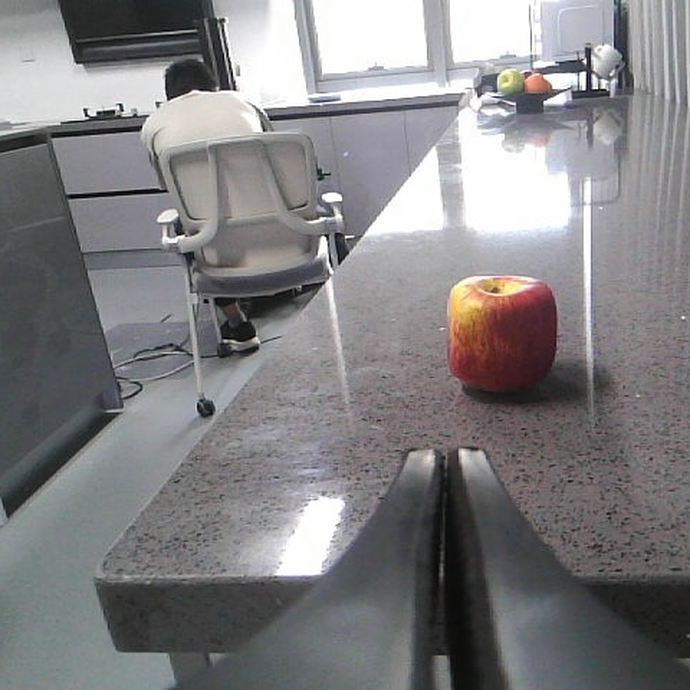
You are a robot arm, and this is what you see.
Taking depth into account, the apple and the fruit bowl are 2.0 m apart.
Between the apple and the fruit bowl, the one more in the foreground is the apple.
